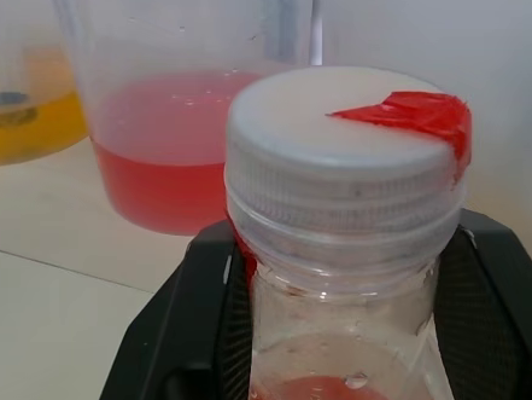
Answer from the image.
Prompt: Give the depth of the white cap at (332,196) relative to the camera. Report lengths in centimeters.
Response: about 6.0 centimetres

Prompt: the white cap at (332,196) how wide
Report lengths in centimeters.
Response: about 3.2 centimetres

